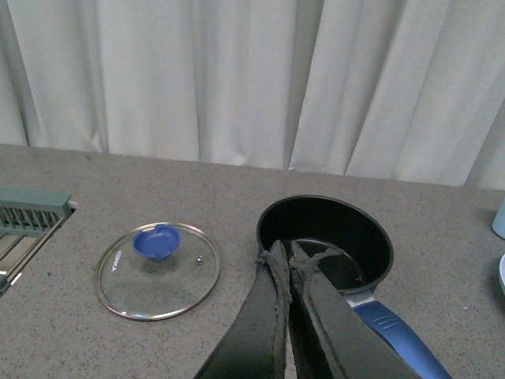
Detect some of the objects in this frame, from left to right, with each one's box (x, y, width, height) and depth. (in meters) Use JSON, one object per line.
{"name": "white curtain", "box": [0, 0, 505, 189], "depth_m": 0.567}
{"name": "green dish rack", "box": [0, 186, 72, 112], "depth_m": 0.576}
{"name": "glass pot lid", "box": [94, 223, 127, 98], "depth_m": 0.440}
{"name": "black pot with blue handle", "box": [256, 195, 195, 184], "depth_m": 0.479}
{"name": "light blue cup", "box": [492, 199, 13, 40], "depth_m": 0.556}

